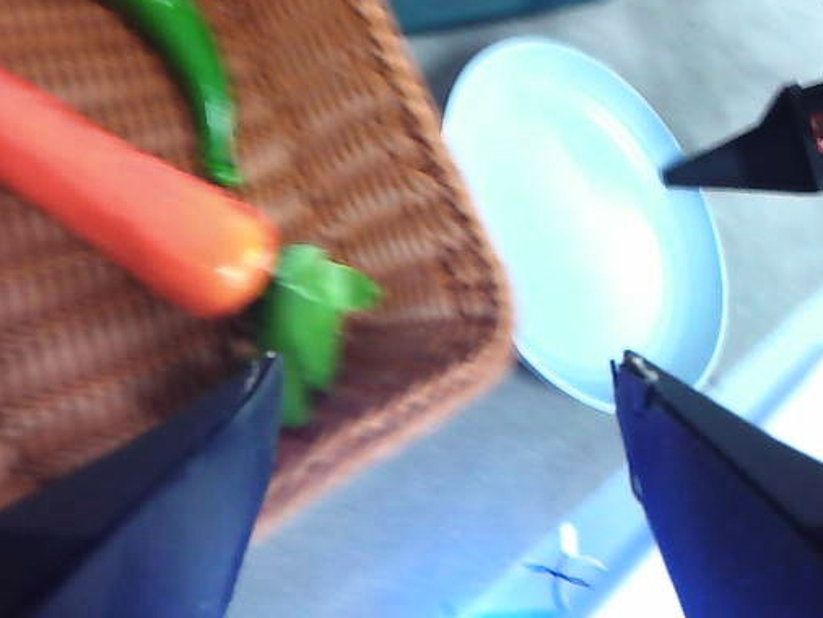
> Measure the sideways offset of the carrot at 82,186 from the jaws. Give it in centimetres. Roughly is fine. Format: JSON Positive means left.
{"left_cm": 11}
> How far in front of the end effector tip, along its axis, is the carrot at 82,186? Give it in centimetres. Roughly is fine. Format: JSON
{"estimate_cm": 10}
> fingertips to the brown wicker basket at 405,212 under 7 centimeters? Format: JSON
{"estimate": false}
